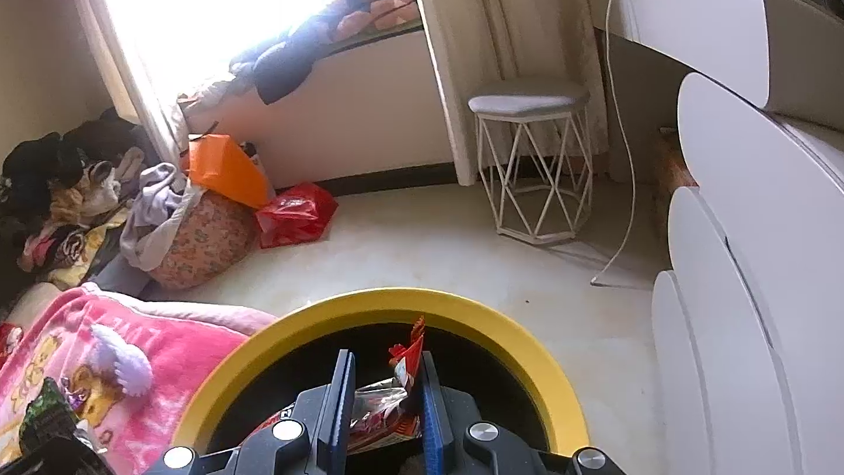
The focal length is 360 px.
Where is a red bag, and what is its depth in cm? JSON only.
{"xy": [301, 212], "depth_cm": 146.8}
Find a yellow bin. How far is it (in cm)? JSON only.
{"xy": [551, 416], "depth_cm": 17.0}
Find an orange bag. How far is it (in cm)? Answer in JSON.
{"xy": [220, 165], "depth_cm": 137.2}
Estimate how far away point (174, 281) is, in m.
1.426
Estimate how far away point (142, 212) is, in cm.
128.8
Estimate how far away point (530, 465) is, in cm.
6.5
